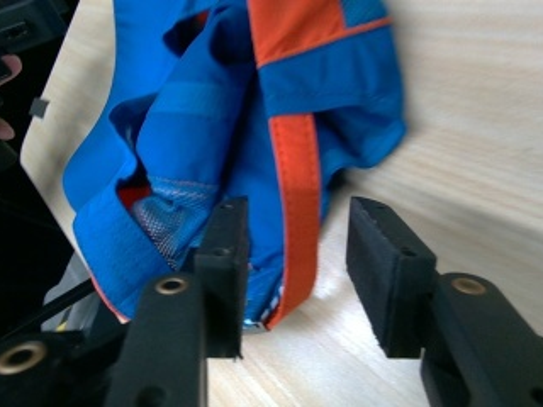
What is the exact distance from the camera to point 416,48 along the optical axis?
0.138 metres

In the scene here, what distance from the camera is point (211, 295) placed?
0.073 m

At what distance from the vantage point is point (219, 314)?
74 mm

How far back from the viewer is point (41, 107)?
0.405 metres

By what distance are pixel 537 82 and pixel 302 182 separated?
0.077 m

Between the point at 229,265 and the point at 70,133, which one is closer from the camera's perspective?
the point at 229,265

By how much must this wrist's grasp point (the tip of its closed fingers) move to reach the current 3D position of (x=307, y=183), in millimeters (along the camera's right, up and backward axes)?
(5, 13, -14)

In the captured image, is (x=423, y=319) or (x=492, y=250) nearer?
(x=423, y=319)

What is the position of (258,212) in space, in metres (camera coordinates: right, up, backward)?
(-0.006, -0.004, -0.171)

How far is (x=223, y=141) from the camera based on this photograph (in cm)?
17.2

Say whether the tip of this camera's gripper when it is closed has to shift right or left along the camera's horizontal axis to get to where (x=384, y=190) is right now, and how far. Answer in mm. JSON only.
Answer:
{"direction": "right", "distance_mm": 33}

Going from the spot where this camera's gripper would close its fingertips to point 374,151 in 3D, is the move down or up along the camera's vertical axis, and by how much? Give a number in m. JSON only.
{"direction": "up", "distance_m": 0.026}

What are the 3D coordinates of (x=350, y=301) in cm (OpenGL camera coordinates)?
(2.9, -3.5, -13.5)

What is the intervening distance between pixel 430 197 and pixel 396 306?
61 mm

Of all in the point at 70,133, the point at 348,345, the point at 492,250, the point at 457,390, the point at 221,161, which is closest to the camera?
the point at 457,390

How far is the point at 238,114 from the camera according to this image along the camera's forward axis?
0.569 ft

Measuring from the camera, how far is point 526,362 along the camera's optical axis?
0.170 ft

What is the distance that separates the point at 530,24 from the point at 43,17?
258mm

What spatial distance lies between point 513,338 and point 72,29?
1.566 ft

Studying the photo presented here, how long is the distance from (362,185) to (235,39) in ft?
0.277

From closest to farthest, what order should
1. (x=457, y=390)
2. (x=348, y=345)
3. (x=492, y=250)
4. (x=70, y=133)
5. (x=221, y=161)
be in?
(x=457, y=390)
(x=492, y=250)
(x=348, y=345)
(x=221, y=161)
(x=70, y=133)

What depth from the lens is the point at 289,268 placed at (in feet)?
0.422

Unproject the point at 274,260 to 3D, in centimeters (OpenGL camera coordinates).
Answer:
(0.1, -2.4, -15.8)

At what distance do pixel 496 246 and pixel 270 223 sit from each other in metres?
0.087

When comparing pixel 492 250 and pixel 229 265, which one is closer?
pixel 229 265

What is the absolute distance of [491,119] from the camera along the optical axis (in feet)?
0.383

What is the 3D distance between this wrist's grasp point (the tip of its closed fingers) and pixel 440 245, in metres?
0.048
